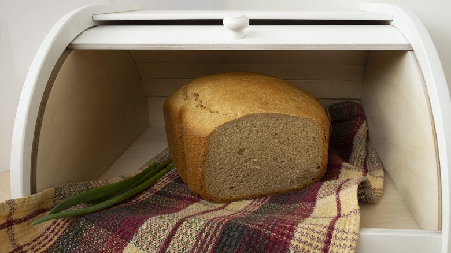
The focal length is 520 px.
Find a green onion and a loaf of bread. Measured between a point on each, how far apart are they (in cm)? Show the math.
Green onion: pixel (107, 202), depth: about 46.9 cm
Loaf of bread: pixel (246, 136), depth: about 47.5 cm
Gap in the image plane: about 13.9 cm
Depth gap = 47.5 - 46.9 = 0.6 cm
Distance = sqrt(gap in the image plane^2 + depth gap^2) = sqrt(13.9^2 + 0.6^2) = 13.9 cm
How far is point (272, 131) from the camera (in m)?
0.479
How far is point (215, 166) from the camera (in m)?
0.485
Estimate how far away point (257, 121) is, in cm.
47.0
